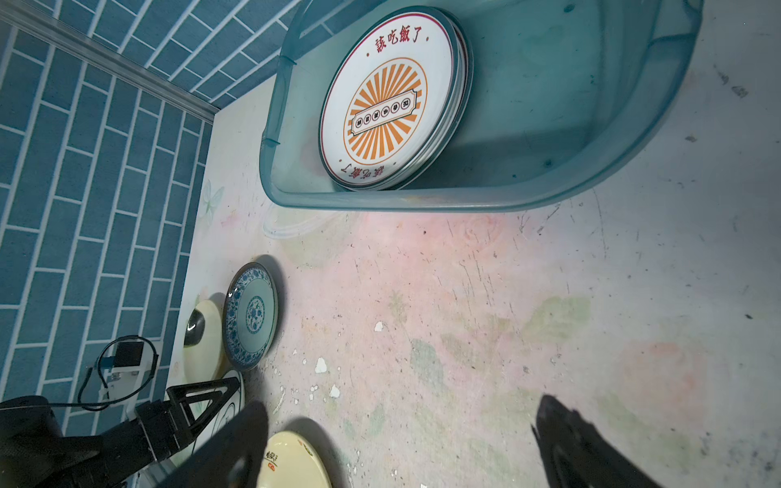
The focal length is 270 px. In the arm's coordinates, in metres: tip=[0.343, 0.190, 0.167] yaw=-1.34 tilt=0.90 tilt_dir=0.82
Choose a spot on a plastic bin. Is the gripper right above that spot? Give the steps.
Plastic bin: pixel (581, 65)
Where the gripper would land: (508, 363)
Offset right in the picture: about 0.080 m
Offset up in the picture: about 0.221 m
Picture right, in the arm's axes = (cos(yaw), sin(yaw)) = (cos(-1.34), sin(-1.34)) = (0.229, -0.973)
Picture up, in the arm's axes = (-sin(yaw), cos(yaw)) = (0.973, 0.229)
Move = offset right * picture right + offset up * picture up = 0.080 * (0.229, -0.973) + 0.221 * (0.973, 0.229) = (0.233, -0.027) m
New position = tip + move = (0.343, 0.190) + (0.233, -0.027) = (0.576, 0.163) m
Distance to move = sqrt(0.233^2 + (-0.027)^2) = 0.235 m
Lined up (within 0.02 m)? 0.235 >= 0.02, so no
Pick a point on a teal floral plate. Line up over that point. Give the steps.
Teal floral plate: pixel (250, 307)
Where the gripper would land: (508, 363)
Offset right in the picture: about -0.381 m
Offset up in the picture: about 0.053 m
Picture right, in the arm's axes = (cos(yaw), sin(yaw)) = (cos(-1.34), sin(-1.34)) = (0.229, -0.973)
Picture up, in the arm's axes = (-sin(yaw), cos(yaw)) = (0.973, 0.229)
Move = offset right * picture right + offset up * picture up = -0.381 * (0.229, -0.973) + 0.053 * (0.973, 0.229) = (-0.036, 0.383) m
New position = tip + move = (0.343, 0.190) + (-0.036, 0.383) = (0.307, 0.573) m
Distance to move = sqrt((-0.036)^2 + 0.383^2) = 0.385 m
Lined up to begin with (within 0.02 m)? 0.385 >= 0.02, so no
